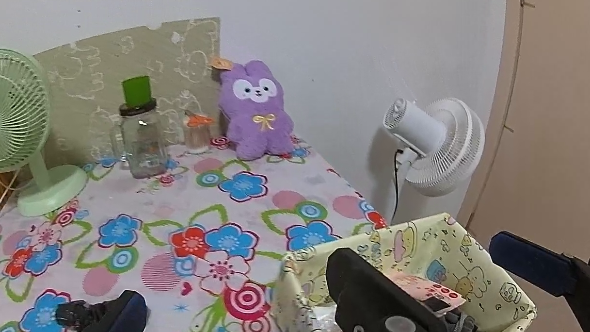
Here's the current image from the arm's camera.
Which direction, left or right, should a viewer glance to move from the purple plush toy over to the green lid in this picture?

left

Compared with the purple plush toy, does the green desk fan need the focus ring turned more toward infinity?

no

Where should a text box go to avoid covering the green desk fan, left or right?

right

Someone directly behind the camera, looking where it looks, wants to face the green desk fan. Should they turn right or left?

left

Counting pixel columns from the left edge, does the purple plush toy sit in a lower-numbered column than the green lid?

no

